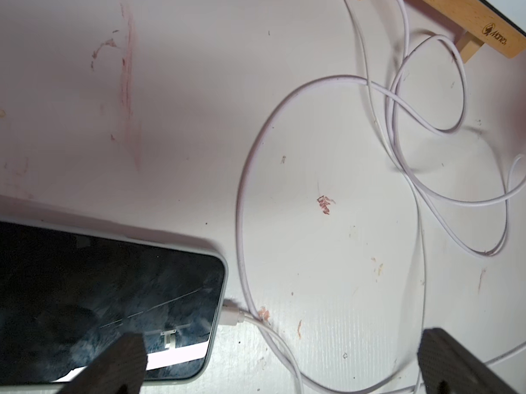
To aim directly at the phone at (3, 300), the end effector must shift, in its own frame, down.
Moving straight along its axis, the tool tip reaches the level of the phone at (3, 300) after 35 millimeters.
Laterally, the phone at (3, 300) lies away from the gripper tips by 132 millimeters to the left.
